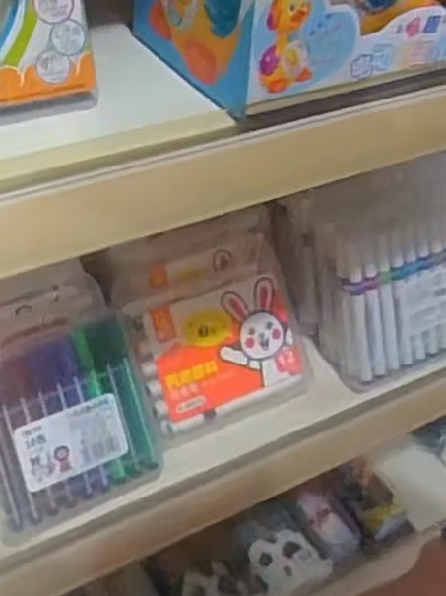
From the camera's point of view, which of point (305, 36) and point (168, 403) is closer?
point (305, 36)

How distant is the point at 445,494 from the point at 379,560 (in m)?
0.16

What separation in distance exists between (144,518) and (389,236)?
1.090 feet

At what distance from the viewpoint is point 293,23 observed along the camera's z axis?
36.2cm

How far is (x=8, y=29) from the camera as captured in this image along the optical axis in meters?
0.37

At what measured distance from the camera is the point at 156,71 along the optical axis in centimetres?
45.8

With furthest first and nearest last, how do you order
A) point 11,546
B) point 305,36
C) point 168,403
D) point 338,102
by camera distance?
point 168,403 → point 11,546 → point 338,102 → point 305,36

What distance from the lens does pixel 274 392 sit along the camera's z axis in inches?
27.62

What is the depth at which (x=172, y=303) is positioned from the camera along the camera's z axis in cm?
66.3

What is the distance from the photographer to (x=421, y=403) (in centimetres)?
77.3

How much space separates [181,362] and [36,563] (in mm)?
198

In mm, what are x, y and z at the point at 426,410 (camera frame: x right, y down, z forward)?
(201, 107, 780)

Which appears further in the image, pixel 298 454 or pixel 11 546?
pixel 298 454

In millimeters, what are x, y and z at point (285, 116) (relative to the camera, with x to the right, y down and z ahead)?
(35, -103, 405)

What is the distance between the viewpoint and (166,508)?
64.6 centimetres

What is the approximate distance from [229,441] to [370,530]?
1.427 feet

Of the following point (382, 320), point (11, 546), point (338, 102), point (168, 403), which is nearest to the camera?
point (338, 102)

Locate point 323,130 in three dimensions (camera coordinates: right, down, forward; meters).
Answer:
(0.059, -0.098, 0.420)

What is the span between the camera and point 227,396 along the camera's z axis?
68.1cm

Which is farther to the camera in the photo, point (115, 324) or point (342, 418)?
point (342, 418)

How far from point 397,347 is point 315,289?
3.77 inches

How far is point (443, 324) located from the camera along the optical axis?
29.75 inches

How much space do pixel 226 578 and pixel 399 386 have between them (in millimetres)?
367
